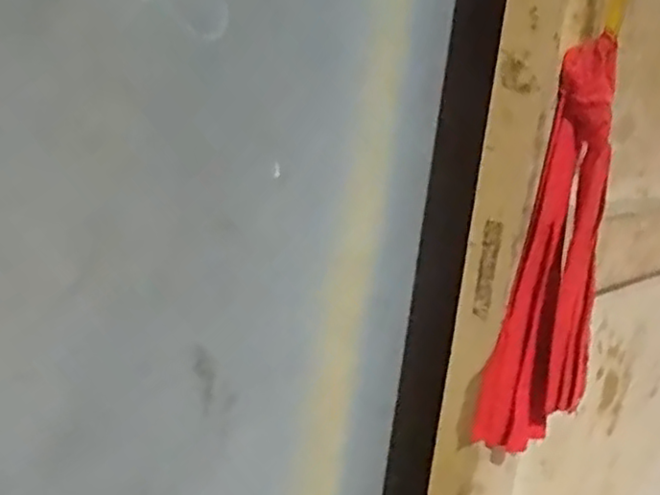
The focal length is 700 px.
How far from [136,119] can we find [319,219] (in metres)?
0.18

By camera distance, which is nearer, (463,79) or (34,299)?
(34,299)

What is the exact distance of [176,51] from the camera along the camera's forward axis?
1.165 ft

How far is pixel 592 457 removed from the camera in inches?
31.17

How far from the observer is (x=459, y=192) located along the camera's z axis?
0.62 m

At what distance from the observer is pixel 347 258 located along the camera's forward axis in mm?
541

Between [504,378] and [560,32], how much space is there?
26.7cm

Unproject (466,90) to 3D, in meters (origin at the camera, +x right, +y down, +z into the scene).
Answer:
(0.119, -0.136, 0.602)

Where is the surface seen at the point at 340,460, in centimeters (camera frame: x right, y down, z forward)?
(0.9, 18.7, 61.2)

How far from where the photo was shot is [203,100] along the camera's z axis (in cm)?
38.6

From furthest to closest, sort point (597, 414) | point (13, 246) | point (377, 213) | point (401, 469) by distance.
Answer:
point (597, 414)
point (401, 469)
point (377, 213)
point (13, 246)

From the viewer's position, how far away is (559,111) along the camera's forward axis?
1.708 feet

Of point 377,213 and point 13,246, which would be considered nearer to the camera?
point 13,246

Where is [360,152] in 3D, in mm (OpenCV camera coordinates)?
(23, -71, 521)

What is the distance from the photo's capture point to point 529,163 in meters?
0.52

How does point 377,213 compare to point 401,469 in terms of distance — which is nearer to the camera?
point 377,213

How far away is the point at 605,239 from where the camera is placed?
0.67 metres

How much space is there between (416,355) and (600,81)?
0.953 ft

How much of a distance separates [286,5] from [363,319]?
0.27m

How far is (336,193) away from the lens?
1.670 feet

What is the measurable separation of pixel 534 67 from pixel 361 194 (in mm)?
159

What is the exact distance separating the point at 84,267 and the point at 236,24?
15.7 centimetres

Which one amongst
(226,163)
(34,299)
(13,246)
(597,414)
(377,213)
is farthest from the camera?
(597,414)
